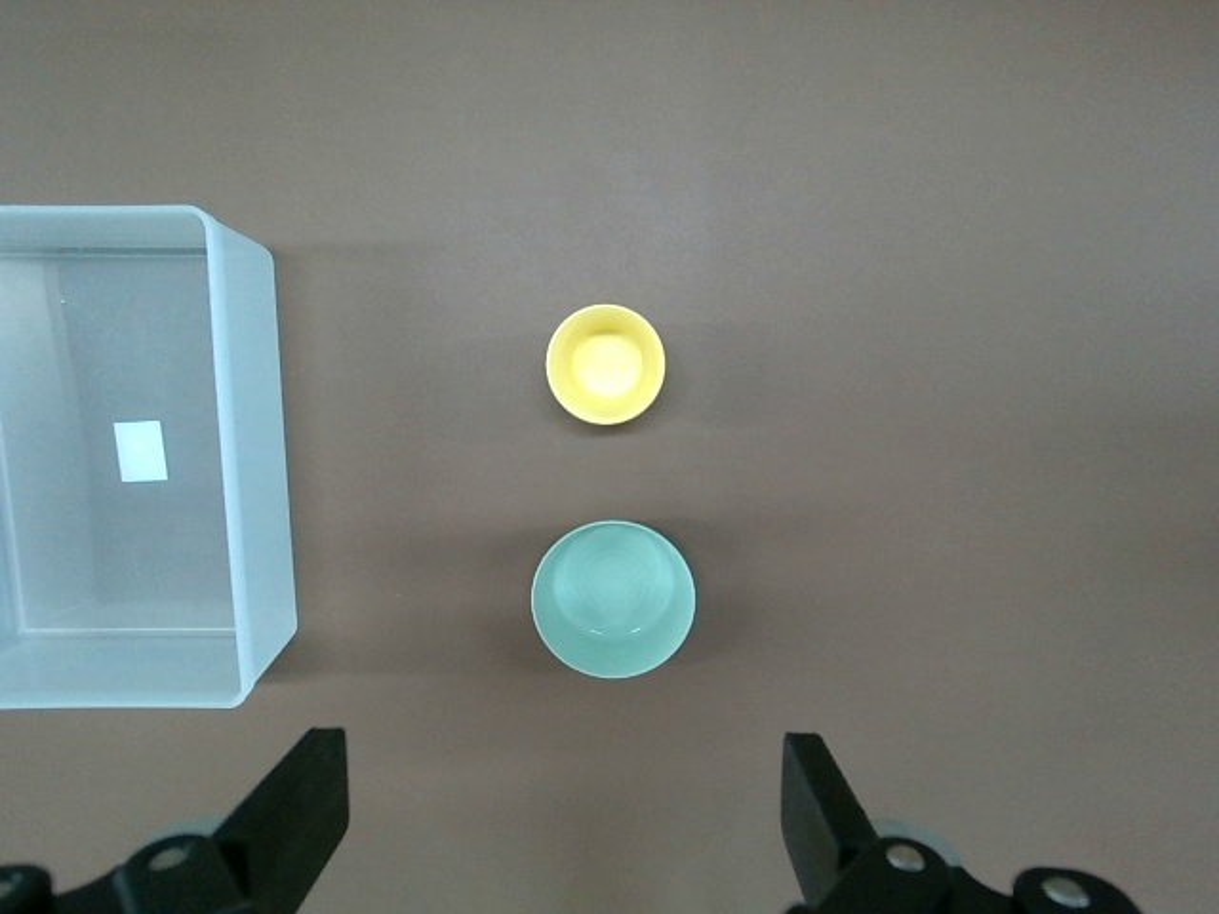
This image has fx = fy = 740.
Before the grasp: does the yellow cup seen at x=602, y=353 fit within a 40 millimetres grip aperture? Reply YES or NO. NO
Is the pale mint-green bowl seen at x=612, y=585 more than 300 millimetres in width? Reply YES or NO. NO
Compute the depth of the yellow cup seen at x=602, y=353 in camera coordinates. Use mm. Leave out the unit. 544
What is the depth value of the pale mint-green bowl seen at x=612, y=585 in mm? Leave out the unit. 582
